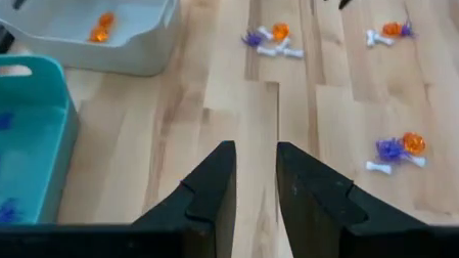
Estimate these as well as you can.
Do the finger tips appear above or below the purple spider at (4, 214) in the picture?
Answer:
above
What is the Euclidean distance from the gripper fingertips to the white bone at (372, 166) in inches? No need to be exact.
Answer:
11
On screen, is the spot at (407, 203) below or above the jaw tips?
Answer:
below
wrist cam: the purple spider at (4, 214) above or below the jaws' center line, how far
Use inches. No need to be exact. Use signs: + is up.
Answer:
-6
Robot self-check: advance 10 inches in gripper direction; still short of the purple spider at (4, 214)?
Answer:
nope
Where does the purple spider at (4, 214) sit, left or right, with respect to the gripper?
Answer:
left
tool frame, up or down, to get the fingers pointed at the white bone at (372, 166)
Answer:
down
